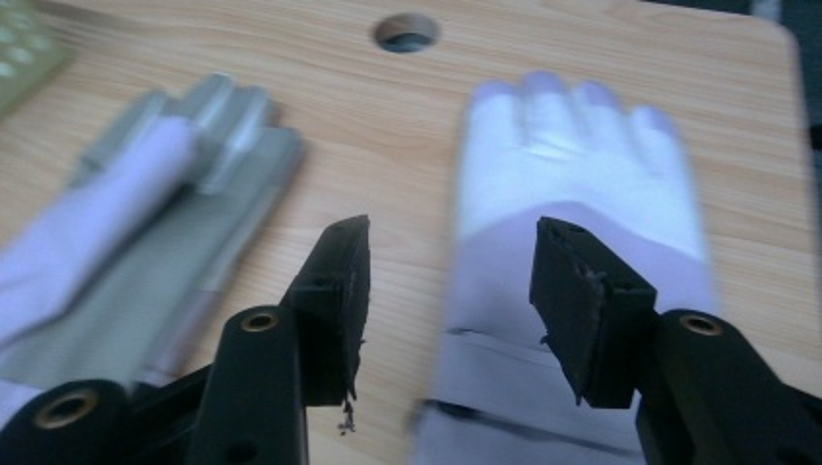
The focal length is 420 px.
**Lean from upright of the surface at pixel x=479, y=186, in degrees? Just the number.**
58

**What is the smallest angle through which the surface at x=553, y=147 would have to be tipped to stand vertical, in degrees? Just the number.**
87

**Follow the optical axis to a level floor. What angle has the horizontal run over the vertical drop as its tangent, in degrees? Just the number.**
32

